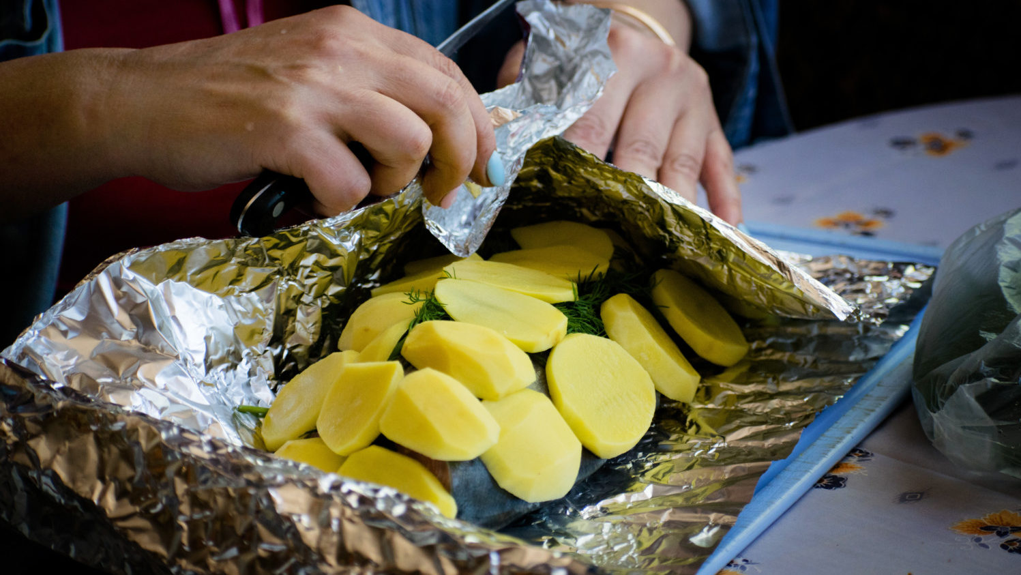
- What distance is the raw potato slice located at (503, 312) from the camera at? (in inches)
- 17.1 in
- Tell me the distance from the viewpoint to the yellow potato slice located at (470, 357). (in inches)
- 15.5 in
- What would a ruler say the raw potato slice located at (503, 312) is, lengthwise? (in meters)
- 0.061 m
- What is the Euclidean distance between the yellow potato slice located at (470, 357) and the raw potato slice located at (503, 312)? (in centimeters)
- 4.5 cm
